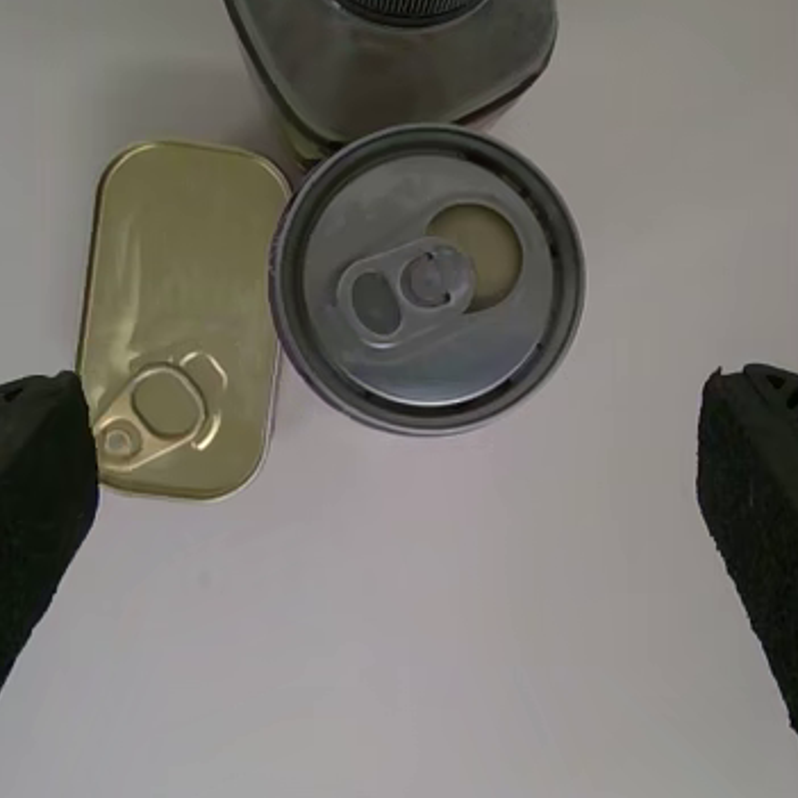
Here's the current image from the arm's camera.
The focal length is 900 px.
Side to side, the width of the can at (330, 321) is about 5.5 cm.
